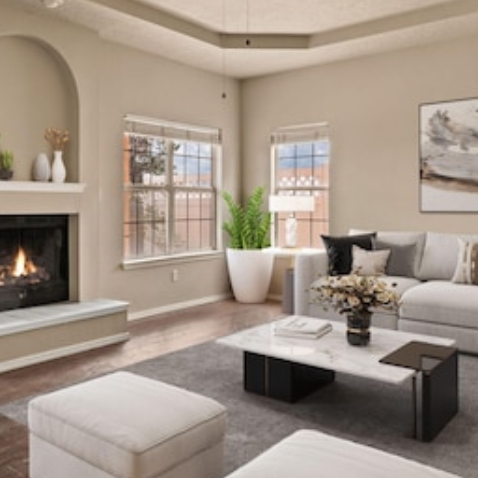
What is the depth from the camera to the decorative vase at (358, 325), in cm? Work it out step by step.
Edges: (358, 309), (358, 346)
True size parallel to the image plane ≈ 23.4 cm
Size in the image = 346 - 309 = 37 px
Focal length ≈ 550 px
Depth = focal length * true size / size in the image = 550 * 23.4 / 37 = 347.8 cm
